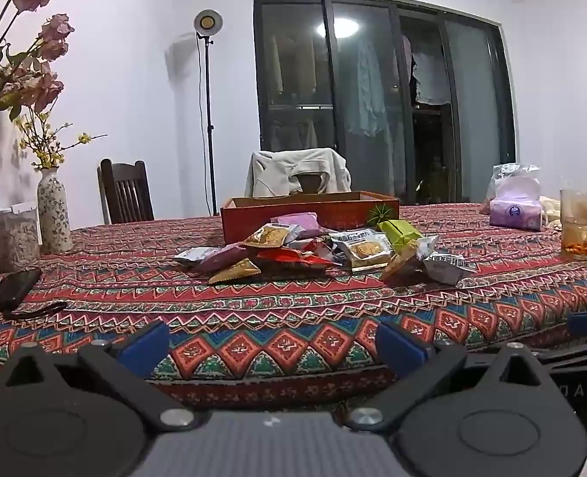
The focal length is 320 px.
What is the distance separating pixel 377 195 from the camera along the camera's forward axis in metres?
0.70

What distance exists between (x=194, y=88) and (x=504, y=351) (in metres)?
2.35

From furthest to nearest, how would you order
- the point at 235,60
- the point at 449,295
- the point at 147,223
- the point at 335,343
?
the point at 235,60 → the point at 147,223 → the point at 449,295 → the point at 335,343

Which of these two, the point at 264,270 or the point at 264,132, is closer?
the point at 264,270

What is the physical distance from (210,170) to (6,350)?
1869 mm

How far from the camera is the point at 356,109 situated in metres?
2.59

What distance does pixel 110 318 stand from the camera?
28.2cm

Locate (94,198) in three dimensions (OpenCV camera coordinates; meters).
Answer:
(-0.678, -0.141, 0.956)

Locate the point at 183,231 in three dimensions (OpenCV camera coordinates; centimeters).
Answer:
(-26.2, -1.7, 74.2)

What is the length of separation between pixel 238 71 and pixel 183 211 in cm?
107.1

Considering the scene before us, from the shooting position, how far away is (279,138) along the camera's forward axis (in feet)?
7.79

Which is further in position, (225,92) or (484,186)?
(484,186)

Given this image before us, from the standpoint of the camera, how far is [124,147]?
1.22 metres

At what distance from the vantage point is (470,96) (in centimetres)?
233.6

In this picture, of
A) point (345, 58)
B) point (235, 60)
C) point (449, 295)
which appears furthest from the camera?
point (345, 58)

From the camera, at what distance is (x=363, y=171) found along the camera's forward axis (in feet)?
9.02

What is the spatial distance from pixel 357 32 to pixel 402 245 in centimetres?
248.3

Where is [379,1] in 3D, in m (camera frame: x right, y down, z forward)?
(0.740, -1.934, 2.076)

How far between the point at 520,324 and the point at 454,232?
39.6 centimetres

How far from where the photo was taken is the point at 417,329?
0.25m

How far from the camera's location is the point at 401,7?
214.1cm

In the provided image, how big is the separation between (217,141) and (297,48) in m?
0.98

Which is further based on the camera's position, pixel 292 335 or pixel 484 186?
pixel 484 186
